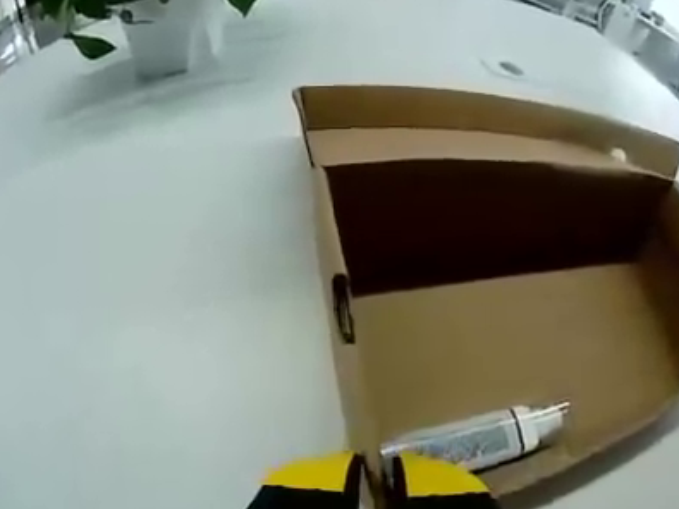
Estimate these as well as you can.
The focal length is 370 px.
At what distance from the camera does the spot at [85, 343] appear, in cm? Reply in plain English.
From the viewpoint of this photo, the spot at [85, 343] is 20.8 centimeters away.
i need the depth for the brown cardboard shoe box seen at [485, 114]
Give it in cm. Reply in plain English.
The camera is separated from the brown cardboard shoe box seen at [485, 114] by 31.8 centimeters.
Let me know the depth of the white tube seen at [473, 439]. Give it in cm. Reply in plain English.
The distance from the camera to the white tube seen at [473, 439] is 15.3 centimeters.
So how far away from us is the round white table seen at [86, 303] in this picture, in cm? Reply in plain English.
The round white table seen at [86, 303] has a depth from the camera of 22.6 centimeters.
